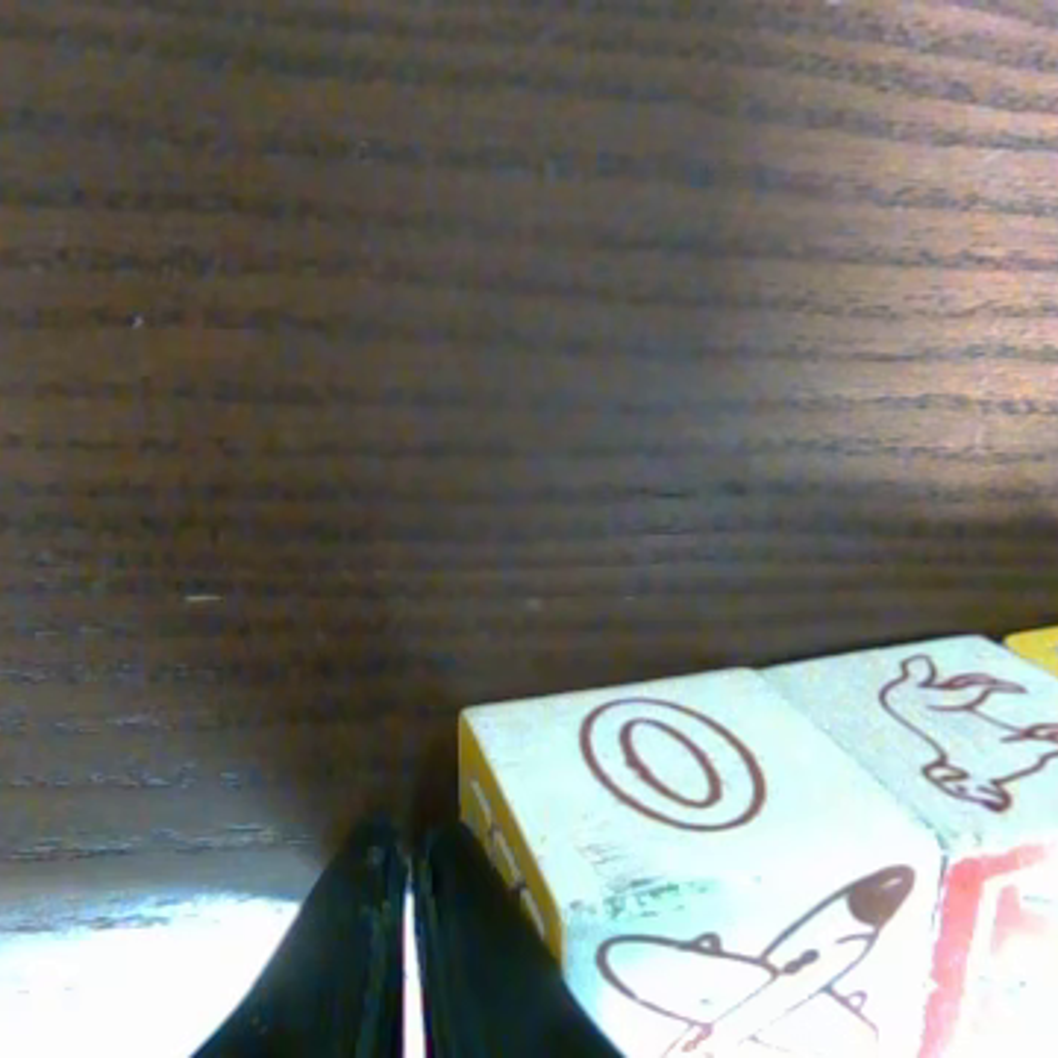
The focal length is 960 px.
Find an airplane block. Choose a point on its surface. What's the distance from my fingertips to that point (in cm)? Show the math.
Where the fingertips would meet: at (405, 867), depth ≈ 9.5 cm
Airplane block: at (718, 868), depth ≈ 7.3 cm
Ahead = object depth − fingertip depth = 7.3 − 9.5 = -2.2 cm
Right of the fingertips ≈ 2.4 cm
Down from the fingertips ≈ -0.8 cm
Distance = √(ahead² + right² + down²) = √((-2.2)² + 2.4² + (-0.8)²) = 3.4 cm
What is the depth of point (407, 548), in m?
0.086
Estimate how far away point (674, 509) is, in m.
0.091
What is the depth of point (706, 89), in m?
0.080
